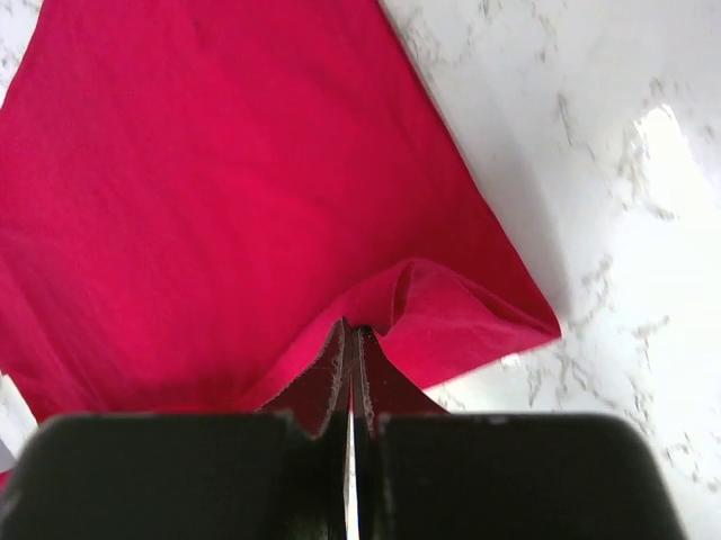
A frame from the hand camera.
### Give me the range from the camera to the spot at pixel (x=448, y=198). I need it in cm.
~20.8 cm

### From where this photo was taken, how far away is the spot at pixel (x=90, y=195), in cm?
~33.0 cm

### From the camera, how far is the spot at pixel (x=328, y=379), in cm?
~9.4 cm

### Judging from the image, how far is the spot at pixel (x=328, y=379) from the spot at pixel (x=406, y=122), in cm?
~14.6 cm

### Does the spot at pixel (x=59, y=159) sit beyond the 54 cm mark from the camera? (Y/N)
N

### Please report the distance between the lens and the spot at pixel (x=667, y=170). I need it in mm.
~166 mm

